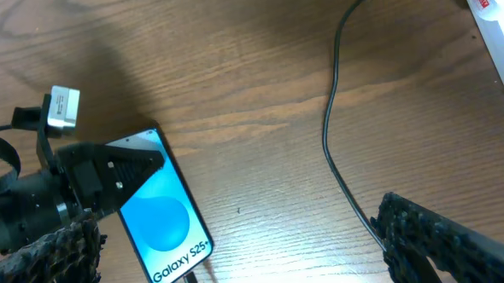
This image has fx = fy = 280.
How far am I from the phone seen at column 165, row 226, measured at the fingertips?
Right now, the phone is 23.7 centimetres from the gripper tips.
